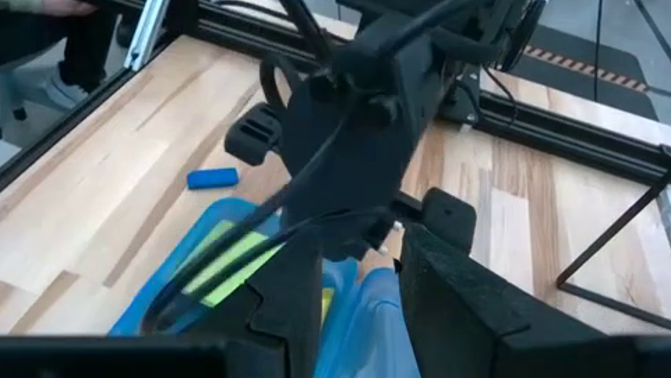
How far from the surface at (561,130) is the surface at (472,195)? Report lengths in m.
About 0.219 m

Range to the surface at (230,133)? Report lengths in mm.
About 320 mm

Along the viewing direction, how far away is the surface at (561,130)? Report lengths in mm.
About 656 mm

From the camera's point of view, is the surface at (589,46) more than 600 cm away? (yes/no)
No

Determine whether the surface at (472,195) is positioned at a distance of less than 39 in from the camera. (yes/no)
Yes

